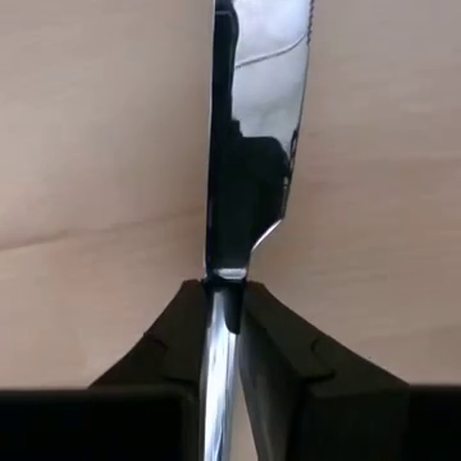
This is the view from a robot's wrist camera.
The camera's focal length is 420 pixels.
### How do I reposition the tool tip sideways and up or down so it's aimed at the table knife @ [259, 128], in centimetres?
Right by 0.6 cm / up by 4.4 cm

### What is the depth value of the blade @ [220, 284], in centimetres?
Around 10.0 cm

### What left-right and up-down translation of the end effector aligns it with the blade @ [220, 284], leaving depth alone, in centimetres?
Left by 0.1 cm / up by 0.8 cm

